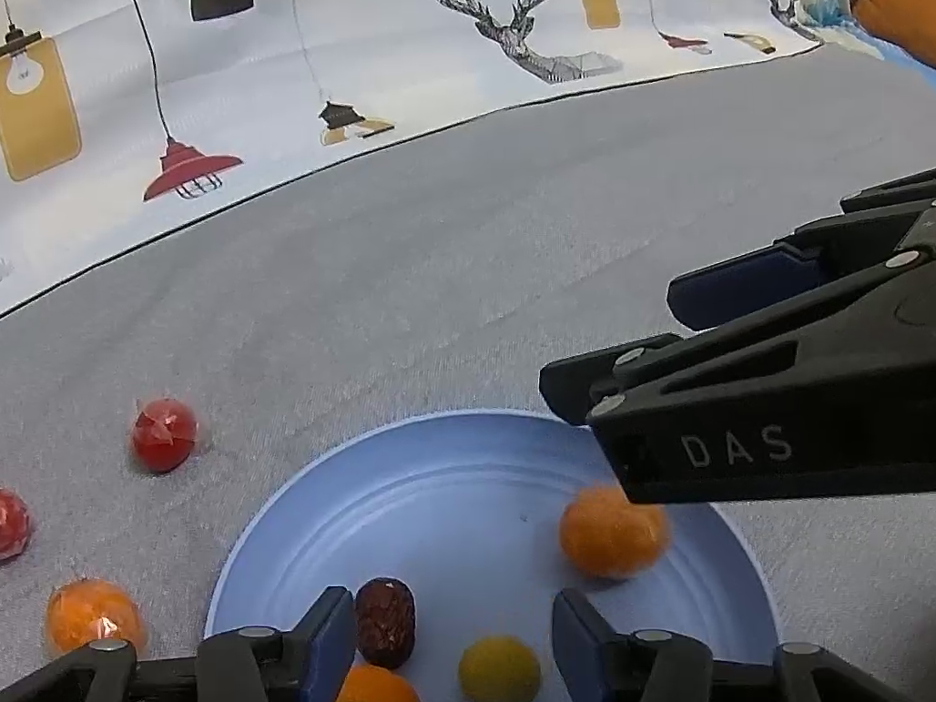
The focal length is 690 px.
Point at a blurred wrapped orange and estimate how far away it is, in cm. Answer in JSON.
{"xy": [613, 534], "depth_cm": 24.5}
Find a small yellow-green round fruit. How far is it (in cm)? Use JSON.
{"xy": [499, 673], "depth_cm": 22.6}
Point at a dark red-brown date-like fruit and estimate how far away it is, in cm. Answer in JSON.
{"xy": [385, 622], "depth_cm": 23.4}
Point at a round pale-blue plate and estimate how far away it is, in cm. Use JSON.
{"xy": [440, 468], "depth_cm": 28.5}
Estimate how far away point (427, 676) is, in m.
0.23
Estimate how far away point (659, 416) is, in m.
0.11
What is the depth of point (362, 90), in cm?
54.1
